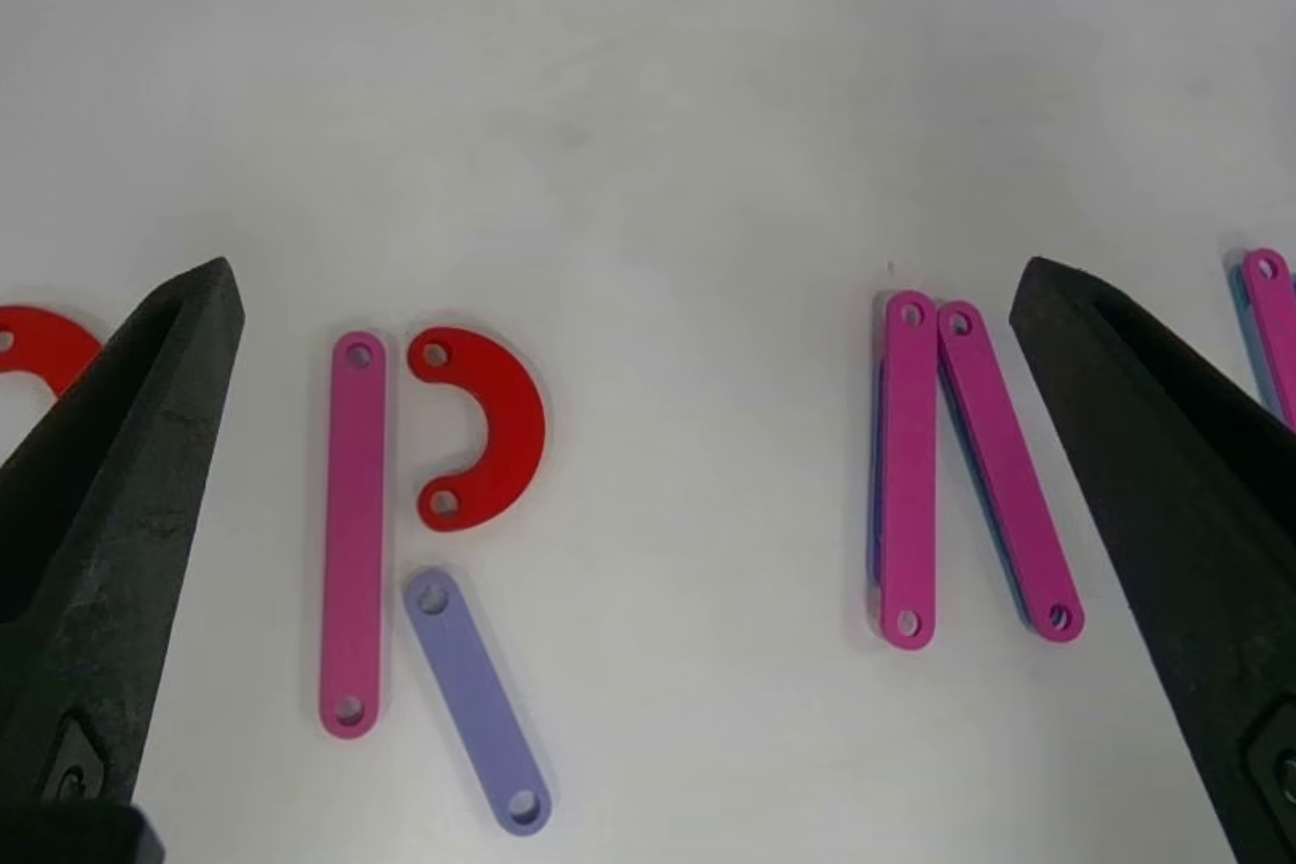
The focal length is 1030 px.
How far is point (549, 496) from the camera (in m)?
0.353
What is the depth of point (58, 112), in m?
0.351
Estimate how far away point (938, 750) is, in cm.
35.9
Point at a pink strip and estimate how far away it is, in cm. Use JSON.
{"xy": [356, 464], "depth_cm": 33.6}
